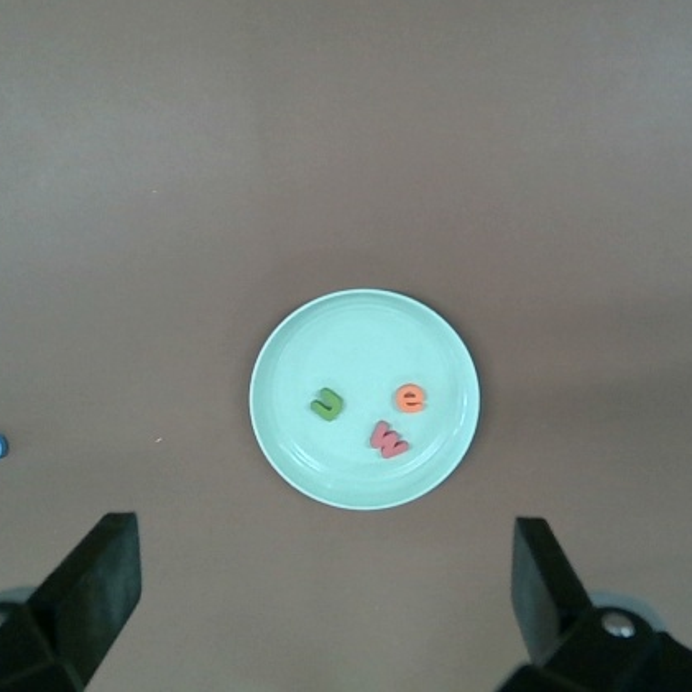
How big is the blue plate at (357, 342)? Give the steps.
Physical size ≈ 19.6 cm
Opposite edges: (250, 399), (479, 399)
Size in pixels = 479 − 250 = 229 px
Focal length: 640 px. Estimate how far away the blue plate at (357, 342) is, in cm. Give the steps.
Depth = focal length × physical size / size in pixels = 640 × 19.6 / 229 = 54.8 cm
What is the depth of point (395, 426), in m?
0.570
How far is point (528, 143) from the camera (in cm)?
53.3
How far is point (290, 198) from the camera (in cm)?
54.2
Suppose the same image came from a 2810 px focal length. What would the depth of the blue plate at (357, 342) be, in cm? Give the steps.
Depth = focal length × physical size / size in pixels = 2810 × 19.6 / 229 = 240.5 cm
